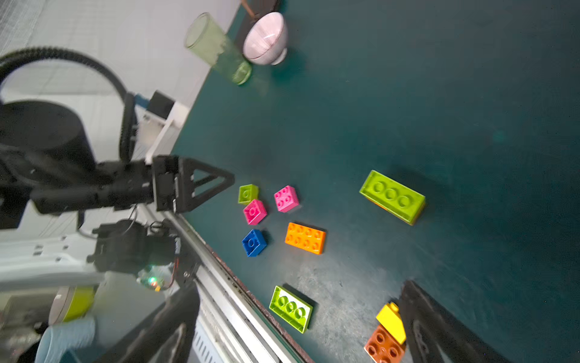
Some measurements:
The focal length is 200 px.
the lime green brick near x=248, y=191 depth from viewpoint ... 40.1 centimetres
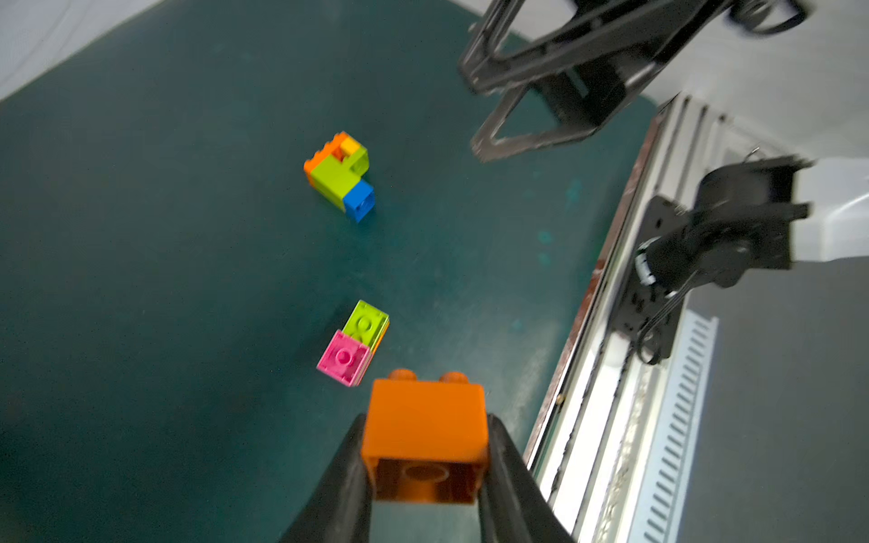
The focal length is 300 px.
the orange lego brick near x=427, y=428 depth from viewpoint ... 7.9 centimetres
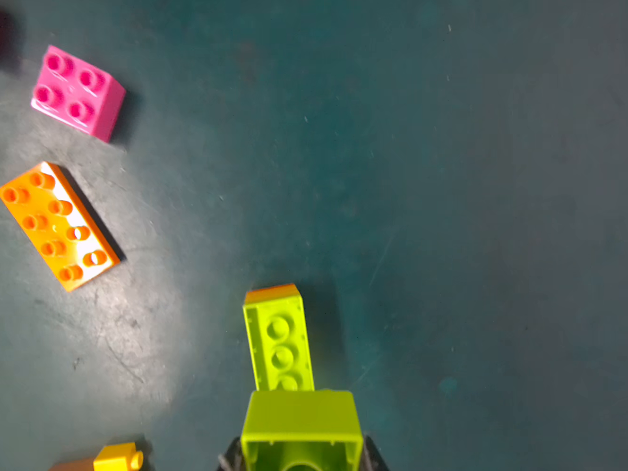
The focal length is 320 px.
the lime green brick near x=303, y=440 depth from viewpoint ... 8.6 centimetres
